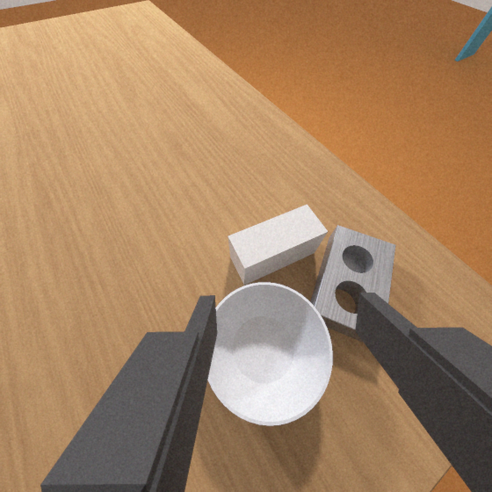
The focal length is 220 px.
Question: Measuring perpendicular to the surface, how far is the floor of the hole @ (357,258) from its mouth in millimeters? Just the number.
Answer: 17

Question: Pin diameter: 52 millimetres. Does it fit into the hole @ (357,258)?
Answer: No

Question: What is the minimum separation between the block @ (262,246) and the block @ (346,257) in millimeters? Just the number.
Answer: 9

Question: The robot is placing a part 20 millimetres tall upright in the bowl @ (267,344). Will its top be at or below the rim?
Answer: Yes

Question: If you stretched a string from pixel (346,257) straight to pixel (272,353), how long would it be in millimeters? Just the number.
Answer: 111

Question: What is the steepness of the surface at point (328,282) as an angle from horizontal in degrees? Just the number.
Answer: 0

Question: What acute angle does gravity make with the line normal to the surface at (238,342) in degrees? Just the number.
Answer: 1

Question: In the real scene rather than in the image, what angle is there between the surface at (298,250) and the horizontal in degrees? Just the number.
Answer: 90

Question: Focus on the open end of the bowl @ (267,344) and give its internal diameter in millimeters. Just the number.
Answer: 82

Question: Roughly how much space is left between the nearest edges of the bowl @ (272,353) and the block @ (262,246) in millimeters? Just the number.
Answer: 12

